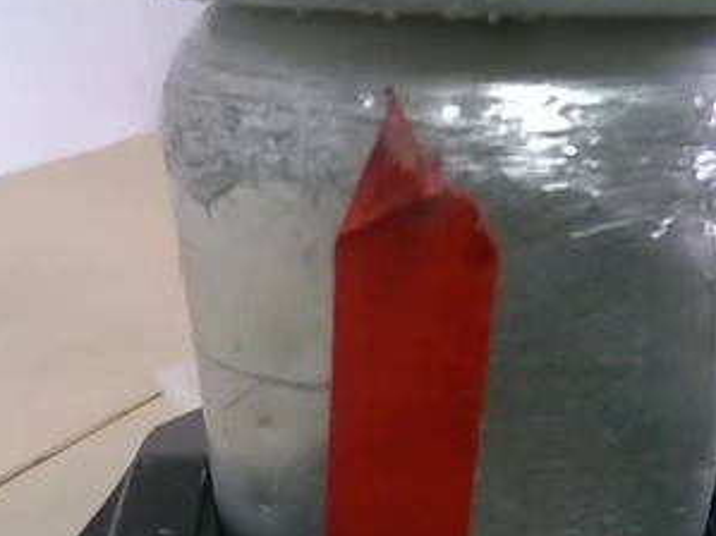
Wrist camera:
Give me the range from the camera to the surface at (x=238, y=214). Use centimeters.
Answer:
6.3 cm
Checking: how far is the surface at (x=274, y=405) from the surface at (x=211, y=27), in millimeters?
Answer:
26 mm
